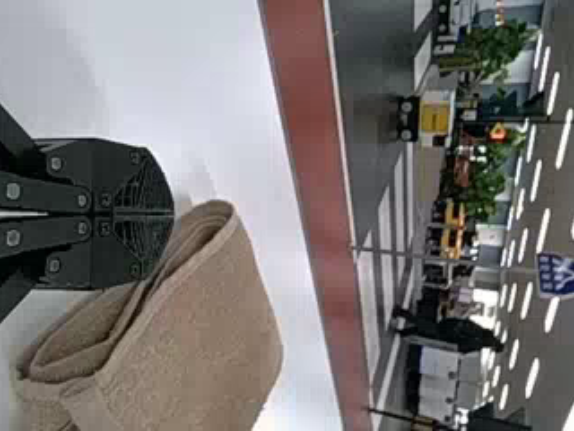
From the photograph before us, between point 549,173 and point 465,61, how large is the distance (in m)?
3.132

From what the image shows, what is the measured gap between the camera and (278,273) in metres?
0.489

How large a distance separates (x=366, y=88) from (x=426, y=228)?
5.355m

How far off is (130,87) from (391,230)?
5.276m

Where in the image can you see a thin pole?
(443, 257)

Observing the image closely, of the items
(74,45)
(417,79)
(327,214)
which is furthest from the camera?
(417,79)

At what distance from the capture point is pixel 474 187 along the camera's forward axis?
32.916 feet

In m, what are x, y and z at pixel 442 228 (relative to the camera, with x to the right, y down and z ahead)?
(3.404, 0.293, 8.367)

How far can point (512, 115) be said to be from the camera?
5.589 m

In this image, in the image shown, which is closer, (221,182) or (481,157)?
(221,182)

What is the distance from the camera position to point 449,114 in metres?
4.836

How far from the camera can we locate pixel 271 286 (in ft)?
1.549

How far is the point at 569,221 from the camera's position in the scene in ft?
21.057

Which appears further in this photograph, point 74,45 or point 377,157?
point 377,157

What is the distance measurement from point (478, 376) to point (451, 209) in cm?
386.7

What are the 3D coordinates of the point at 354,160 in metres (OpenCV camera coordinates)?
(0.630, -0.511, 3.599)

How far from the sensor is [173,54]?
0.951ft

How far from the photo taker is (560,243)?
6837mm
